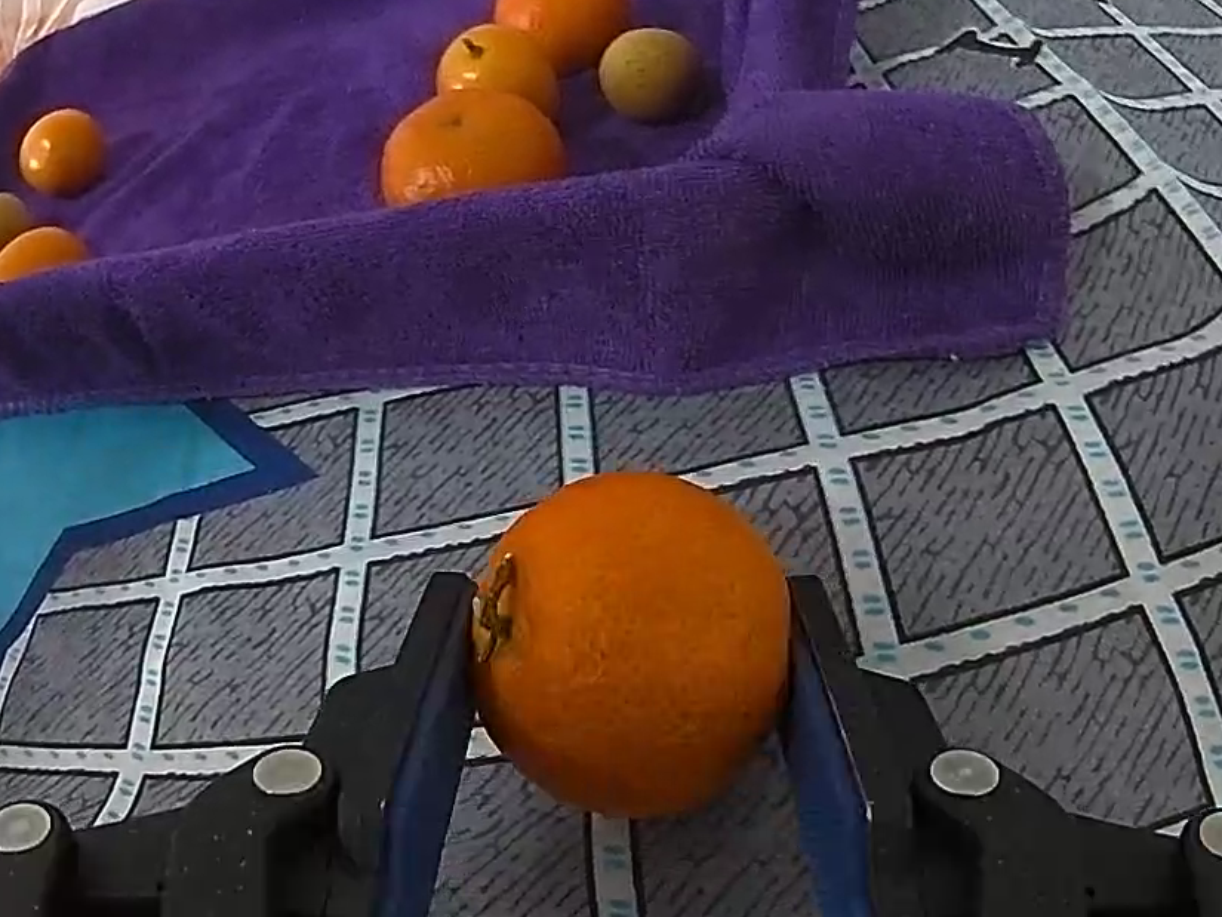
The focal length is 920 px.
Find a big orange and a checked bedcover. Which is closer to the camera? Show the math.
Big orange: pixel (633, 642), depth ≈ 9.3 cm
Checked bedcover: pixel (1200, 516), depth ≈ 12.0 cm
Comparison: 9.3 < 12.0
Closer to the camera: big orange
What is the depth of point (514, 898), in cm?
11.0
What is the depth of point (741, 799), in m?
0.114
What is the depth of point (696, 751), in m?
0.093
